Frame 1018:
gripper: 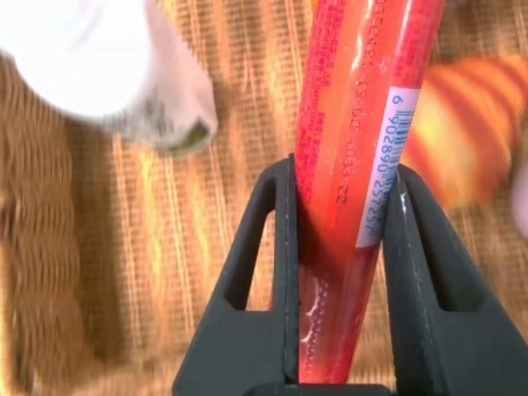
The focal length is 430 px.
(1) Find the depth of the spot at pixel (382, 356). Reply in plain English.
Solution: 9.0 in from the camera.
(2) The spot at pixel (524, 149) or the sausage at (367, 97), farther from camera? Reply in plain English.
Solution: the spot at pixel (524, 149)
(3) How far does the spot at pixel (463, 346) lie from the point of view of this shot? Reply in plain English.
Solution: The depth is 2.9 in.
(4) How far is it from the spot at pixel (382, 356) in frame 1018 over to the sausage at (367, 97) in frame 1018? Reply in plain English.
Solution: About 6.9 in, straight-line.
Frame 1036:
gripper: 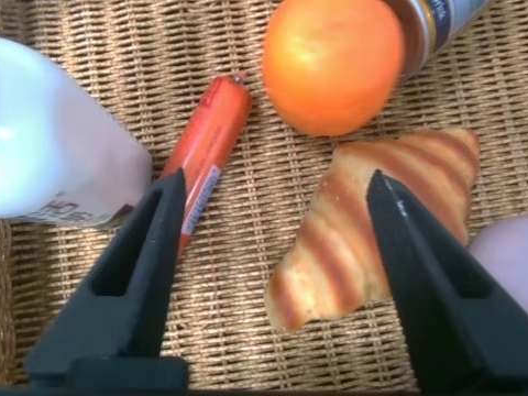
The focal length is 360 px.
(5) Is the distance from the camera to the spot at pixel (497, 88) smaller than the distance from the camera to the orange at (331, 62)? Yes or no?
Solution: No.
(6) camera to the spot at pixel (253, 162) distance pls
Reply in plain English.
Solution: I'd say 8.9 in.
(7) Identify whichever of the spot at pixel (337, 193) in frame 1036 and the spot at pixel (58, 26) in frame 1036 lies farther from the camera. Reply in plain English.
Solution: The spot at pixel (58, 26) in frame 1036 is the more distant one.
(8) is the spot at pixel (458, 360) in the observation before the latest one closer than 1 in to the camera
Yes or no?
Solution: No.
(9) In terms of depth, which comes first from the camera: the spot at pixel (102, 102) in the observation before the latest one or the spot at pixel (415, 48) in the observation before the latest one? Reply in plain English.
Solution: The nearer one is the spot at pixel (415, 48) in the observation before the latest one.
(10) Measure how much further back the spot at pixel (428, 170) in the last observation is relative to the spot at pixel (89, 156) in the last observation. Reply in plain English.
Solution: It's 2.1 in deeper.
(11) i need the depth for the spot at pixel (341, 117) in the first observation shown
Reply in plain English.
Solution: 4.0 in, roughly.
